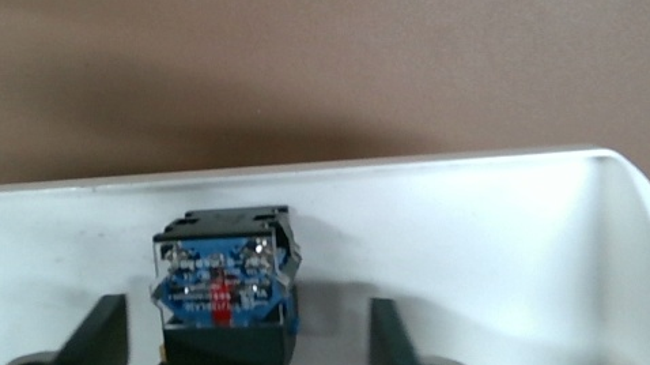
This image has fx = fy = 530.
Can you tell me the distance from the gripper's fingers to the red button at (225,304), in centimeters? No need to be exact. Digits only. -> 3
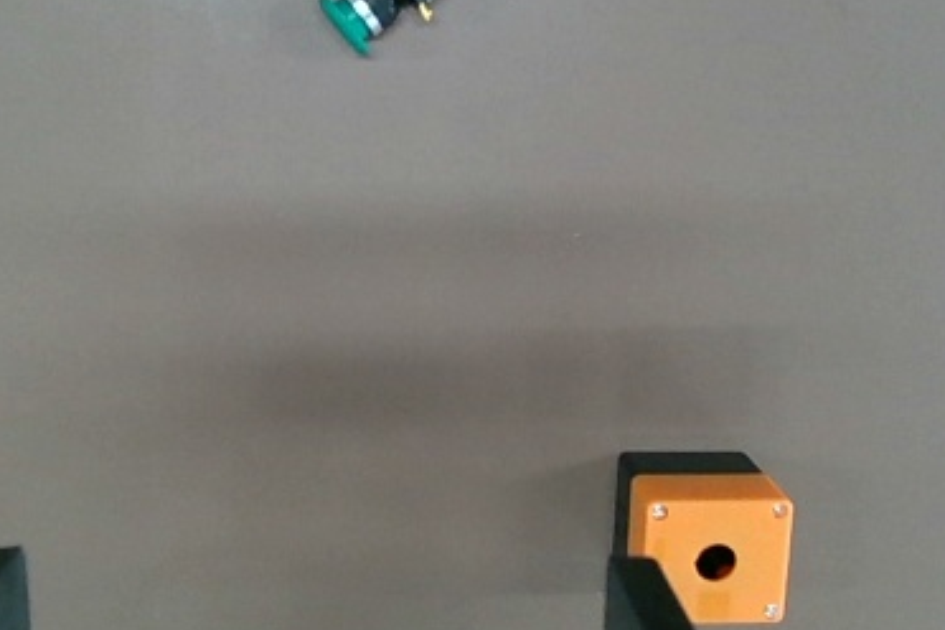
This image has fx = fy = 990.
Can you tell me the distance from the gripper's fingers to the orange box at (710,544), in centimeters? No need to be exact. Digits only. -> 41
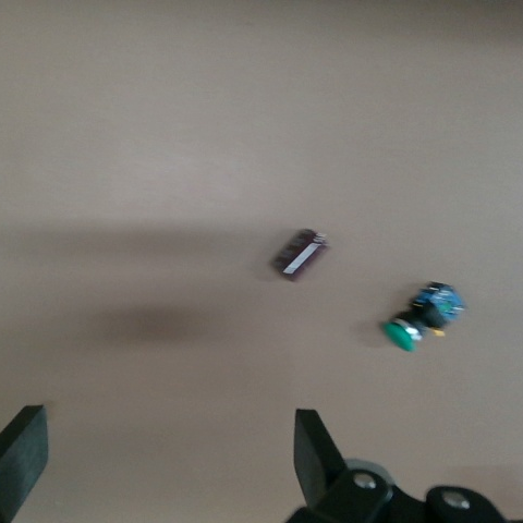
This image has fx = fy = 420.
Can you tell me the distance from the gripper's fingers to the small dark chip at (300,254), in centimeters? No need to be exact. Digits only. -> 29
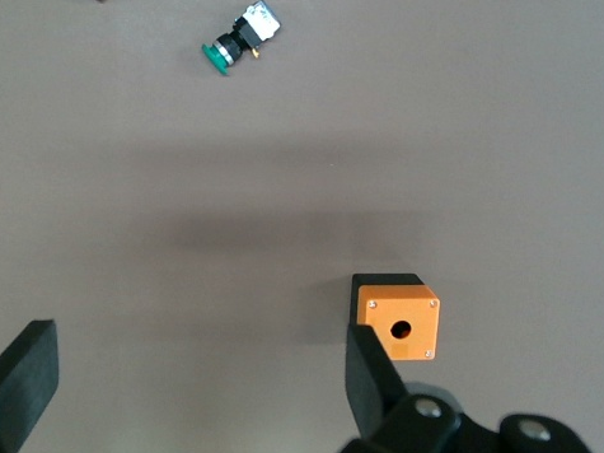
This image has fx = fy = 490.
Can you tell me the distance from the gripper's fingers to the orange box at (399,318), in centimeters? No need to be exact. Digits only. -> 41
